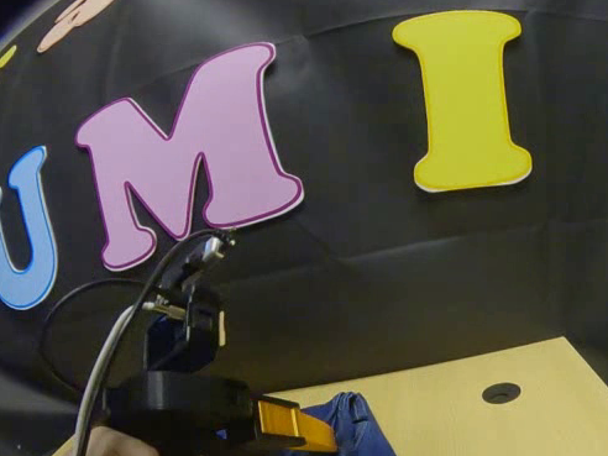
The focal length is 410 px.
(1) What's the depth of point column 504, row 231 in this frame?
[1] 224 millimeters
[2] 341 millimeters
[3] 784 millimeters
[4] 517 millimeters
Solution: [4]
(2) what is distance of point column 550, row 152 to the camera
[1] 892 millimeters
[2] 480 millimeters
[3] 139 millimeters
[4] 259 millimeters
Solution: [2]
(3) If I'm looking through this camera, how far away is point column 261, row 161?
[1] 580 millimeters
[2] 353 millimeters
[3] 215 millimeters
Solution: [1]
(4) Can you tell how far point column 428, row 383 is from the camera?
[1] 536 millimeters
[2] 343 millimeters
[3] 1305 millimeters
[4] 836 millimeters
Solution: [1]
(5) Point column 287, row 245 — depth?
[1] 589 millimeters
[2] 1050 millimeters
[3] 331 millimeters
Solution: [1]
(6) If I'm looking through this camera, how far away is point column 491, row 407?
[1] 254 millimeters
[2] 416 millimeters
Solution: [2]
(7) I need to know: is point column 517, row 31 over 900 millimeters from the camera?
[1] No
[2] Yes
Solution: [1]
